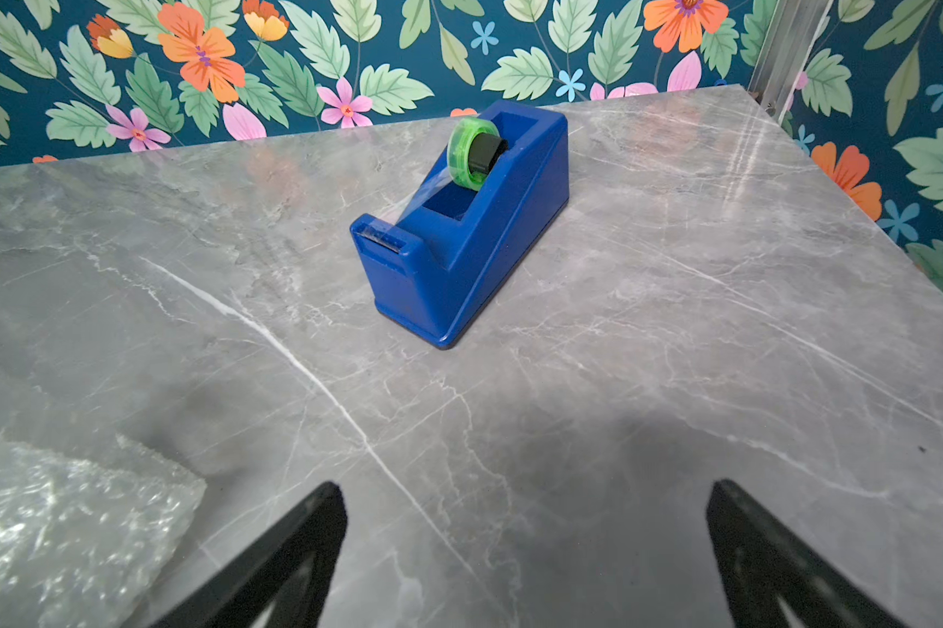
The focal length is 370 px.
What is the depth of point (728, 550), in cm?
8.6
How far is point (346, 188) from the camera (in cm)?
33.8
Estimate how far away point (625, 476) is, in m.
0.167
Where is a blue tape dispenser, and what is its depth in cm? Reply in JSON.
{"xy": [463, 228], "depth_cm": 20.0}
